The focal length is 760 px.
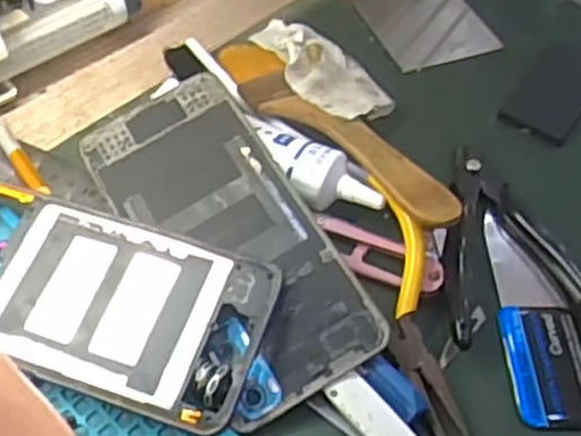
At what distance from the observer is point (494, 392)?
319mm

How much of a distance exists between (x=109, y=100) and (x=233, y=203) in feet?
0.386

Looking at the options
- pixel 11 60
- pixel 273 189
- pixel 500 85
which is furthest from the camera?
pixel 500 85

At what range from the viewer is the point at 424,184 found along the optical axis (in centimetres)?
34.2

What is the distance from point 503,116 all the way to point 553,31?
8.7 centimetres

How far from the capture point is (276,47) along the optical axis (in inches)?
16.43

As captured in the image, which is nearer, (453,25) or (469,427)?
(469,427)

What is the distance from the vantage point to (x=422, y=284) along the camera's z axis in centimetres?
33.6

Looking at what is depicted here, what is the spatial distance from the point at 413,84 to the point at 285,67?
7.6cm

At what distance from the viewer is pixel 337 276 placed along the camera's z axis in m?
0.319

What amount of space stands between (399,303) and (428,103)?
13.8cm

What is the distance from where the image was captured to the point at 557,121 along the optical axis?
1.360 feet

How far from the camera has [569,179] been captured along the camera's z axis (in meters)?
0.393

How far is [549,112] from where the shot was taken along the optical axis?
0.418m

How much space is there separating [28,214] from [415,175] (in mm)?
174

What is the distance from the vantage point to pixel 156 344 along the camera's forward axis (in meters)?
0.299

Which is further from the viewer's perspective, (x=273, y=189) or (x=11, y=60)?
(x=11, y=60)

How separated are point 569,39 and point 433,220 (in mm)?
199

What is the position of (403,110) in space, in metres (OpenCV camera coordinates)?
(0.061, -0.058, 0.416)

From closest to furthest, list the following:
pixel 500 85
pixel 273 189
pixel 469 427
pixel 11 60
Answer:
1. pixel 469 427
2. pixel 273 189
3. pixel 11 60
4. pixel 500 85

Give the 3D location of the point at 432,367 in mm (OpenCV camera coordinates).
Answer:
(58, 61, 313)

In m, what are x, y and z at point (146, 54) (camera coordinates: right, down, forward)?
(-0.083, -0.094, 0.431)

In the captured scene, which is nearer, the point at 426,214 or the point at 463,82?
the point at 426,214
